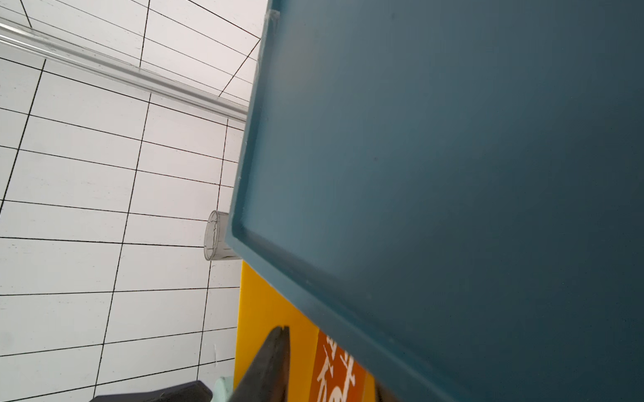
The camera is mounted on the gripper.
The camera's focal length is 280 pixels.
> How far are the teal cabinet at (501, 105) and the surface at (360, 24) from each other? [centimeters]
The teal cabinet at (501, 105) and the surface at (360, 24) are 5.5 centimeters apart.
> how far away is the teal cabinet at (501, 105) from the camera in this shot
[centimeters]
The range from the camera to the teal cabinet at (501, 105) is 4.6 centimeters.
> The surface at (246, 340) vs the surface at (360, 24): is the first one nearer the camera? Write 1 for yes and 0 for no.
0
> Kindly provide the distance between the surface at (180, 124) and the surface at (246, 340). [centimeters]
Going straight from the surface at (180, 124) to the surface at (246, 340) covers 61.2 centimeters.
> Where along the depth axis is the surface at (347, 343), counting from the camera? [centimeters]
The distance between the lens and the surface at (347, 343) is 7.4 centimeters.
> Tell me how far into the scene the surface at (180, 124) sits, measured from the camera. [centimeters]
In this image, the depth of the surface at (180, 124) is roughly 63.8 centimeters.
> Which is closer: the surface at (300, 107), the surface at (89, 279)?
Of the surface at (300, 107) and the surface at (89, 279), the lower depth value goes to the surface at (300, 107).
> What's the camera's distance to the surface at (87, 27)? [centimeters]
The camera is separated from the surface at (87, 27) by 47.7 centimeters.
